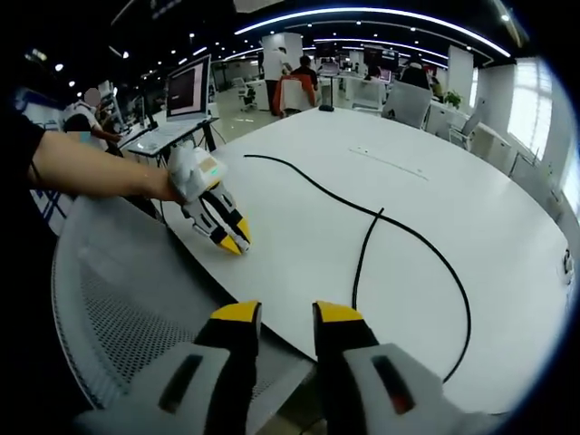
Looking through the camera, point (322, 73) is about 295 centimetres away.
Relative to the camera, point (173, 91) sits at a depth of 59 centimetres.
Point (318, 291) is at a depth of 29 centimetres.
Straight-line distance, point (195, 165) to point (318, 291): 26 centimetres.
The distance from the camera to point (405, 103) is 111 centimetres.
The straight-line distance between point (164, 144) and point (183, 95) is 31 centimetres.
Seen from the camera, of point (195, 165) and point (164, 144) the further one is point (164, 144).
From the viewpoint of this photo, point (183, 95) is 57 centimetres away.
